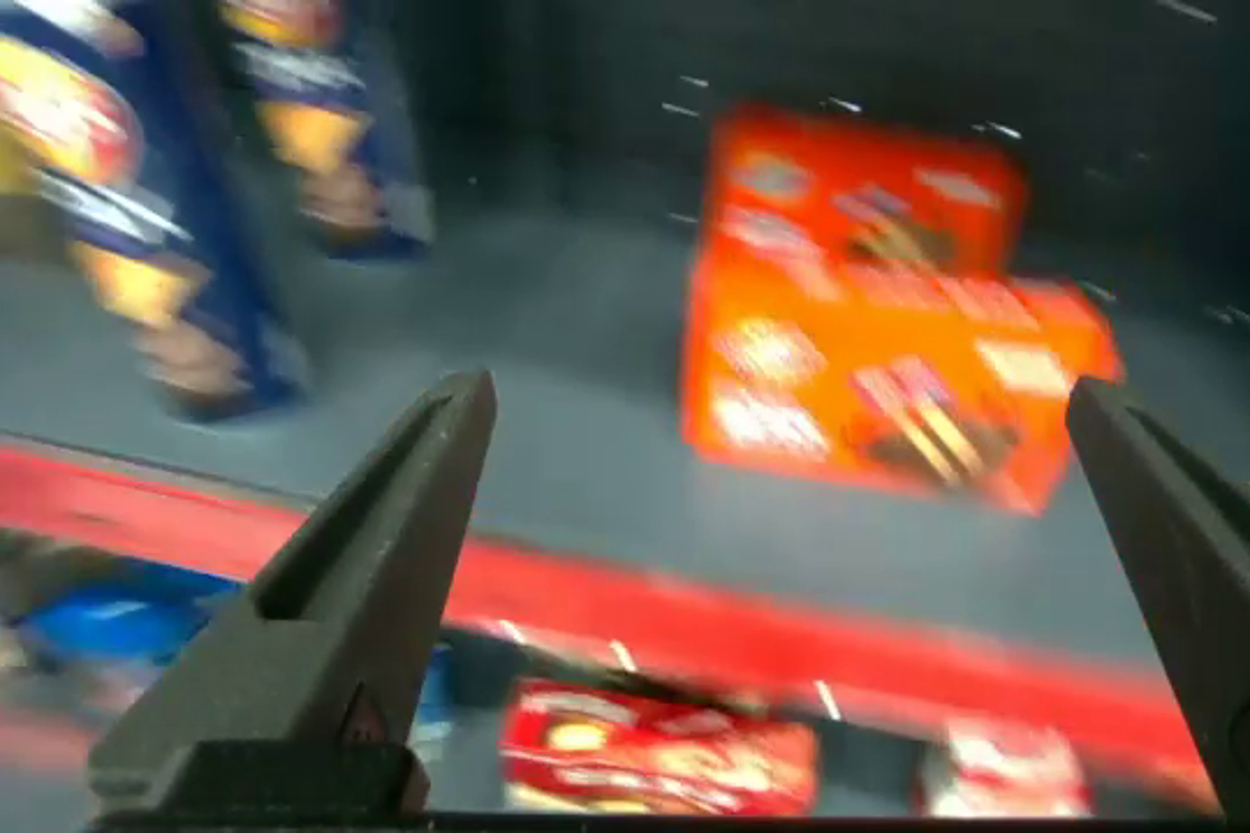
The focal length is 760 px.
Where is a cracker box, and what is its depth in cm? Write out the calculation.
Pixel: (609, 753)
Opposite edges: (505, 740), (816, 777)
Span in the image = √((816 − 505)² + (777 − 740)²) = 313 px
Real span ≈ 22.9 cm
Depth = focal length × real span / span in the image = 760 × 22.9 / 313 = 55.6 cm
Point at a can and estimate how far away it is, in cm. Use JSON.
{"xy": [100, 79], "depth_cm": 26.7}
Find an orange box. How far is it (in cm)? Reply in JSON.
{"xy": [887, 362], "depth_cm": 32.8}
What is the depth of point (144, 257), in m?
0.30
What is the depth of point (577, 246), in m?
0.52
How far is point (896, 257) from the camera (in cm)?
48.3
